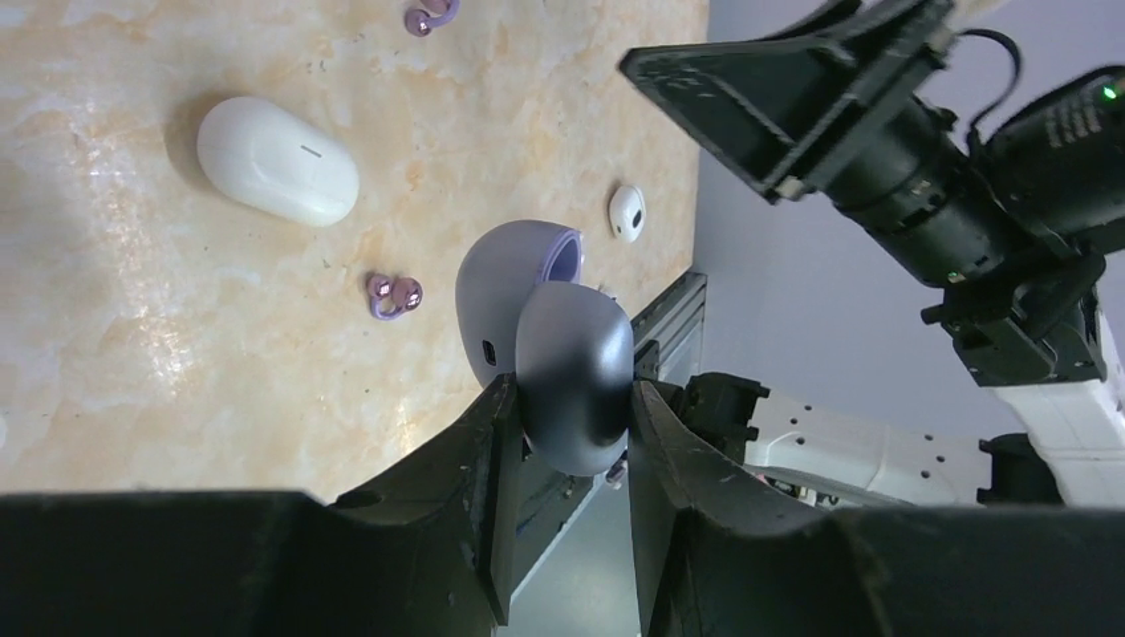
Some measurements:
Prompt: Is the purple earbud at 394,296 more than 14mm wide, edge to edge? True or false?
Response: True.

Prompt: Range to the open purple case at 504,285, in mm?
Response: Roughly 137mm.

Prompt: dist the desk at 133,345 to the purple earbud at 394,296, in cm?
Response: Roughly 12.5cm.

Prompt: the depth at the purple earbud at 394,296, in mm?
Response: Roughly 312mm.

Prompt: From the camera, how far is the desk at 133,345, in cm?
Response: Roughly 20.6cm.

